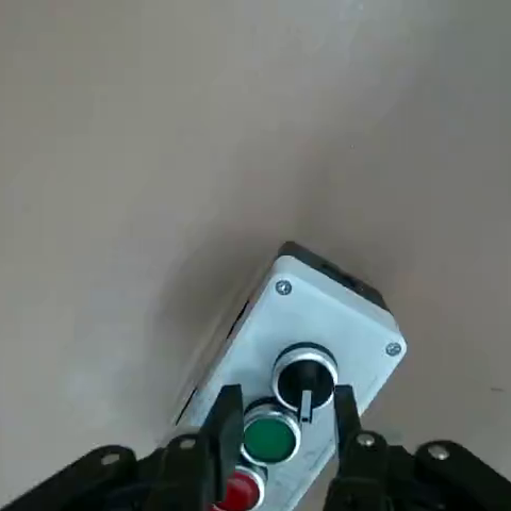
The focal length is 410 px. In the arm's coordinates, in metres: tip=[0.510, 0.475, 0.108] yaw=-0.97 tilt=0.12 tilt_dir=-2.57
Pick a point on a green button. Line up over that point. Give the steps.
Green button: at (267, 437)
Going straight down, the gripper lands at: (293, 375)
Error right in the image ≈ -0.011 m
Error up in the image ≈ -0.031 m
Image right, in the arm's axes = (cos(yaw), sin(yaw)) = (cos(-0.97), sin(-0.97)) = (0.565, -0.825)
Image up, in the arm's axes = (-sin(yaw), cos(yaw)) = (0.825, 0.565)
Move = error right * image right + error up * image up = -0.011 * (0.565, -0.825) + (-0.031) * (0.825, 0.565) = (-0.032, -0.008) m
Goal = tip + move = (0.510, 0.475) + (-0.032, -0.008) = (0.478, 0.467) m
Distance to move = sqrt((-0.032)^2 + (-0.008)^2) = 0.033 m
Lined up before moving (within 0.02 m)? 0.033 >= 0.02, so no
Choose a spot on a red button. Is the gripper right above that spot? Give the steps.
Red button: at (242, 489)
Going straight down, the gripper lands at: (293, 375)
Error right in the image ≈ -0.024 m
Error up in the image ≈ -0.058 m
Image right, in the arm's axes = (cos(yaw), sin(yaw)) = (cos(-0.97), sin(-0.97)) = (0.565, -0.825)
Image up, in the arm's axes = (-sin(yaw), cos(yaw)) = (0.825, 0.565)
Move = error right * image right + error up * image up = -0.024 * (0.565, -0.825) + (-0.058) * (0.825, 0.565) = (-0.061, -0.013) m
Goal = tip + move = (0.510, 0.475) + (-0.061, -0.013) = (0.449, 0.462) m
Distance to move = sqrt((-0.061)^2 + (-0.013)^2) = 0.062 m
Lined up (within 0.02 m)? 0.062 >= 0.02, so no
